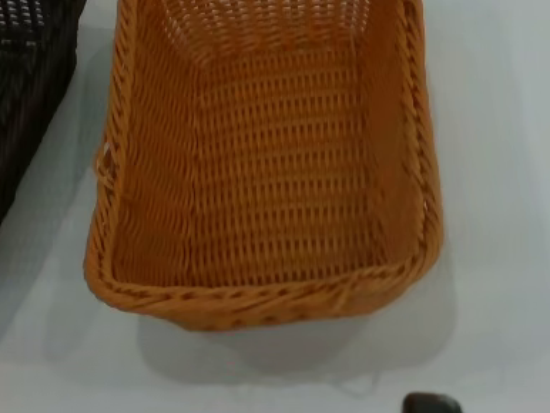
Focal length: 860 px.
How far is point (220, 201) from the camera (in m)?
0.568
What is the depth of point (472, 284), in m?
0.517
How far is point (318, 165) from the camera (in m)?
0.571
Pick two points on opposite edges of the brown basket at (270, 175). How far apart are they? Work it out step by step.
True size ≈ 18.8 cm
Opposite edges: (105, 127), (428, 117)
Size in pixels = sqrt((428 - 105)^2 + (127 - 117)^2) = 323 px
